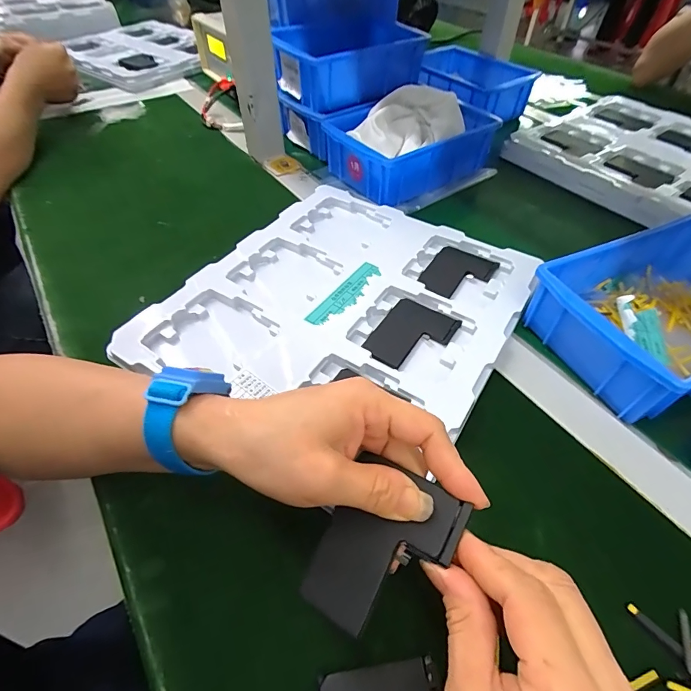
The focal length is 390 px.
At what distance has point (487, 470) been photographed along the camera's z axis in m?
0.28

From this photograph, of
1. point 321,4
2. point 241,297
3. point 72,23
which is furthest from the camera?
point 72,23

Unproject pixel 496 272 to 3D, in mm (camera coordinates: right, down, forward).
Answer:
(154, -75, 404)

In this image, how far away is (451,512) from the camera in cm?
18.5

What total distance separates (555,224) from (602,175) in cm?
9.1

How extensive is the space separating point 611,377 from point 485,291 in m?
0.13

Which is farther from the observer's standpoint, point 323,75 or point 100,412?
point 323,75

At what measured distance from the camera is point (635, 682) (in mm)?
203

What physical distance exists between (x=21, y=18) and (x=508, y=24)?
1.23 meters

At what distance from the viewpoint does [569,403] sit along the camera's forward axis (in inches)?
12.60

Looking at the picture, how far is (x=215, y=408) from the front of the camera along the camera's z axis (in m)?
0.20

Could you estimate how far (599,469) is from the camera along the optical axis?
0.28 meters

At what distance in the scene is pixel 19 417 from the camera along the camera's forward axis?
0.23 metres

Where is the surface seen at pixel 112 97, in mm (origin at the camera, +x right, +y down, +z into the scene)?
(-436, -465, 743)

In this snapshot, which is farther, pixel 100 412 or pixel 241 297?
pixel 241 297

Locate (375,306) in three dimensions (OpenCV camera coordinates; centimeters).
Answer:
(2.8, -3.6, 36.7)

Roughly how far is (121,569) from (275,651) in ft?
0.34

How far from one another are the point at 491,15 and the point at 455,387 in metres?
0.68

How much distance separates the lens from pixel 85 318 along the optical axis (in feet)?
1.20

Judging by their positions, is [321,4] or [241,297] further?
[321,4]

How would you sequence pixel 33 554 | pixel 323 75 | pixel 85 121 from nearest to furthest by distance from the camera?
pixel 323 75 < pixel 85 121 < pixel 33 554

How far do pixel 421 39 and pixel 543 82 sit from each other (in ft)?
1.15

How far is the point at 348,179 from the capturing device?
0.53 meters
